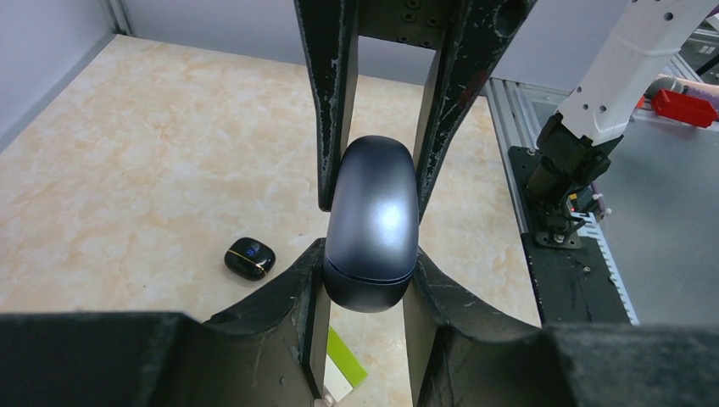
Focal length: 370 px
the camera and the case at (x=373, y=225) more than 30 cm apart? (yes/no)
no

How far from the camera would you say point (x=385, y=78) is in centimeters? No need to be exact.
Approximately 75 cm.

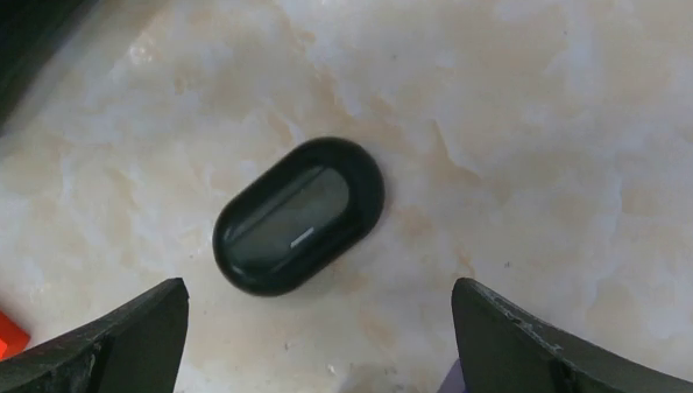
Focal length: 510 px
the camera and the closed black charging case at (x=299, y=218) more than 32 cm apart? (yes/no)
no

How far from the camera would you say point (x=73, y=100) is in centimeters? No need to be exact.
Approximately 21 cm.

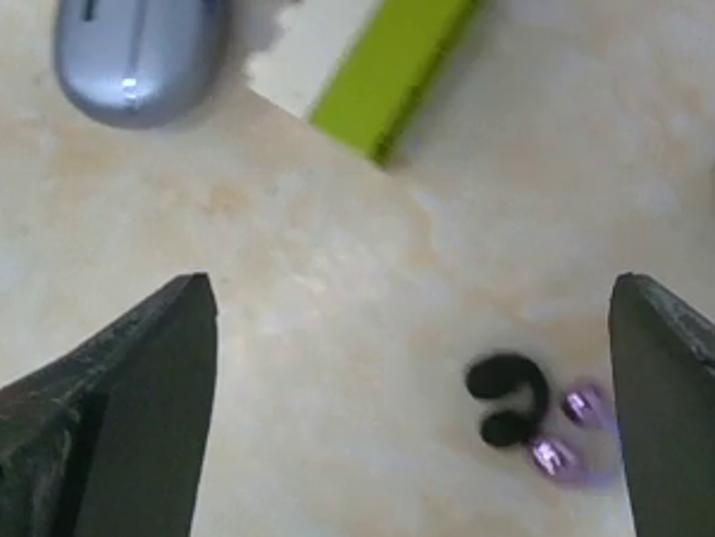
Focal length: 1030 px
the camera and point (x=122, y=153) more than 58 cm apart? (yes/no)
no

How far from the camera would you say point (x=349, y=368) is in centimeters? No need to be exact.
Approximately 31 cm.

